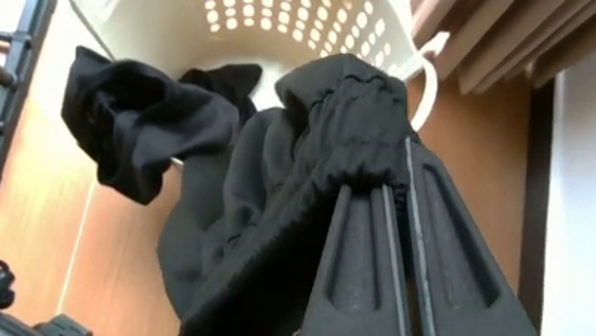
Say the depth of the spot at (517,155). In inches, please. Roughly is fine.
38 inches
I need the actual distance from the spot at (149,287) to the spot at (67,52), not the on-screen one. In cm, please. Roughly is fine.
45 centimeters
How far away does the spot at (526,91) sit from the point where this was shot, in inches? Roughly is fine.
40 inches
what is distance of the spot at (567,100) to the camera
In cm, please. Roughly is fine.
91 centimeters
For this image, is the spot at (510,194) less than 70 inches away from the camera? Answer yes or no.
yes
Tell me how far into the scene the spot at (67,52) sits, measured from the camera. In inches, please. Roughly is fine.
37 inches
